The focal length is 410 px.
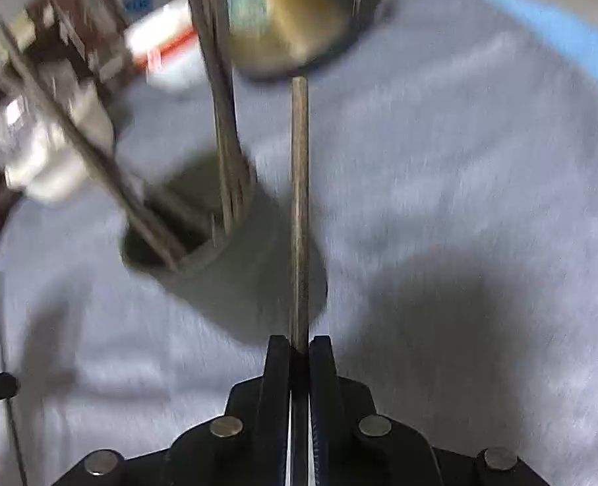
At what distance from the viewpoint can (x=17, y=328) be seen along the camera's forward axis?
38.2 centimetres

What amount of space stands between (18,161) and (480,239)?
518 mm

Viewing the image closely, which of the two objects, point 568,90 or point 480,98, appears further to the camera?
point 480,98

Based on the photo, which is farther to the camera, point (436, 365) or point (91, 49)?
point (91, 49)

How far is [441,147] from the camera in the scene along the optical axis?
0.28 meters

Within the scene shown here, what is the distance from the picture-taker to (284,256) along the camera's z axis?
20.1 centimetres

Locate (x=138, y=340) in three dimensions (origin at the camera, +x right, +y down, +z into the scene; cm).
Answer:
(-12.5, 7.6, 29.2)

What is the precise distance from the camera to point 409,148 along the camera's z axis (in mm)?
290

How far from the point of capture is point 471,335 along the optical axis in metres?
0.20

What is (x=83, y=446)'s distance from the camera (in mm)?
253

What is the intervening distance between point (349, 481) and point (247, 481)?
2.0cm

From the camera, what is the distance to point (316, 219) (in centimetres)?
28.7

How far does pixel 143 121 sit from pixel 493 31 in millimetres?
461

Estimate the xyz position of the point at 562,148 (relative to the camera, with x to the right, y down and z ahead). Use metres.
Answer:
(0.181, -0.064, 0.230)

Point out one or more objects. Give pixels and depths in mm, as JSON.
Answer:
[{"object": "gold kettle", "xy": [288, 0], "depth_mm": 339}, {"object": "grey utensil holder", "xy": [235, 264], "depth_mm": 178}, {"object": "red-and-white bowl", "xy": [169, 53], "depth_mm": 430}]

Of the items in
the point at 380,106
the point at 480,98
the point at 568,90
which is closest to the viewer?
the point at 568,90

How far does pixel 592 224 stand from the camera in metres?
0.19

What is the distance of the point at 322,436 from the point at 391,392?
0.429 feet
